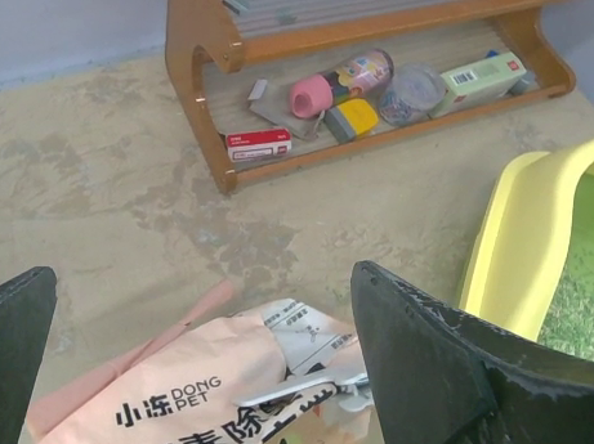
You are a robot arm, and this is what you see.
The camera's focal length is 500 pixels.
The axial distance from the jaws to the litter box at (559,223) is 156mm.
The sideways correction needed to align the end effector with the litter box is 265mm to the right.
